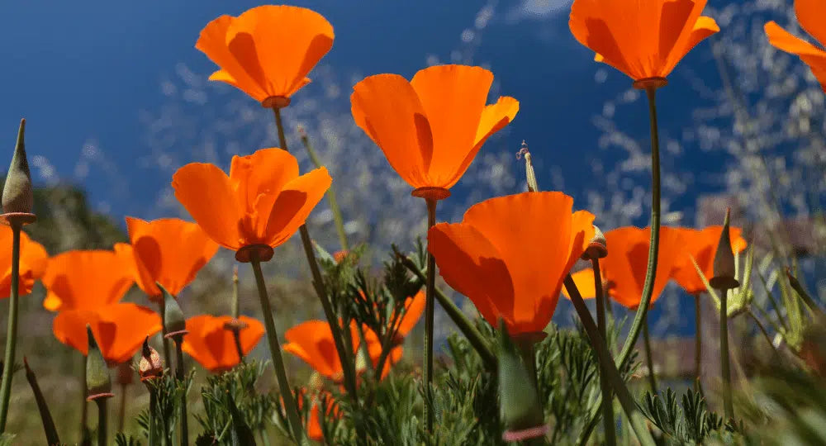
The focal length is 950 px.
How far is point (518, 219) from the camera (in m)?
0.266
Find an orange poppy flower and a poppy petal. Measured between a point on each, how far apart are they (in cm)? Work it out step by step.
Orange poppy flower: at (514, 256), depth ≈ 26.8 cm
Poppy petal: at (395, 124), depth ≈ 30.7 cm
Offset across the image ≈ 5.4 cm
Depth offset = 30.7 - 26.8 = 3.9 cm
Total distance = √(offset across the image² + depth offset²) = √(5.4² + 3.9²) = 6.7 cm
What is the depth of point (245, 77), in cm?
36.3
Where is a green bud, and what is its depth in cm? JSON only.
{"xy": [516, 391], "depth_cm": 22.8}
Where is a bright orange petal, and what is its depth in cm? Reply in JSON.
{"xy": [452, 116], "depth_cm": 31.4}
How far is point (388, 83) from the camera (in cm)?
30.5
